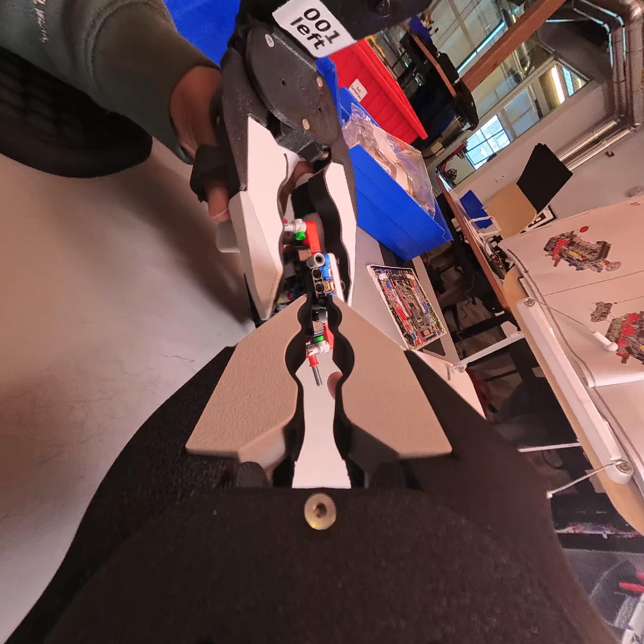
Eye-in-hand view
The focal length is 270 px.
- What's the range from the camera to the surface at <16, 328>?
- It's about 14.4 cm away.
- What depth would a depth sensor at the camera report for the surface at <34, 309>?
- 15.2 cm, roughly.
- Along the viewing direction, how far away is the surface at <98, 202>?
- 20.3 cm.
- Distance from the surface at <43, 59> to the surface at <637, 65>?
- Best guess: 518.4 cm.
